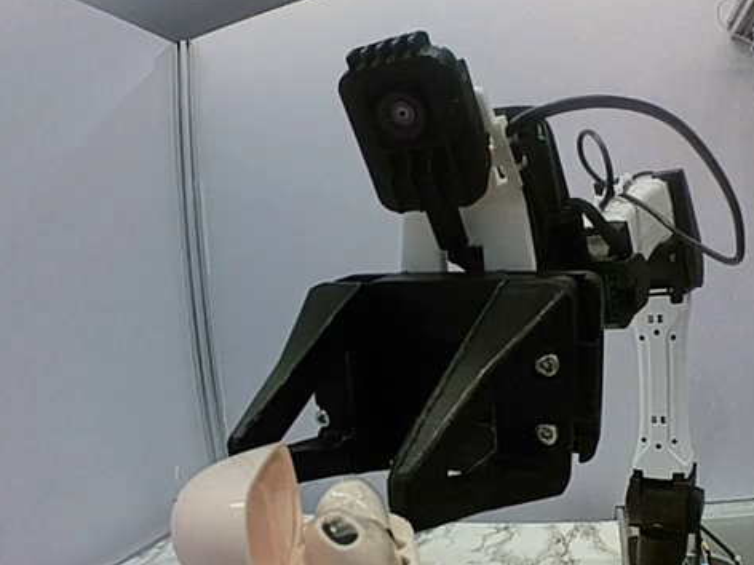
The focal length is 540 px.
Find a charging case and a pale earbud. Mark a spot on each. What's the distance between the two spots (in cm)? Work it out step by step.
Charging case: at (238, 521), depth ≈ 7.0 cm
Pale earbud: at (352, 557), depth ≈ 6.8 cm
Gap across the image ≈ 1.6 cm
Depth gap = 7.0 - 6.8 = 0.2 cm
Distance = sqrt(gap across the image^2 + depth gap^2) = sqrt(1.6^2 + 0.2^2) = 1.6 cm
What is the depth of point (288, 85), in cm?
89.6
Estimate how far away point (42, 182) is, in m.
0.691
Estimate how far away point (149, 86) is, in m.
0.902
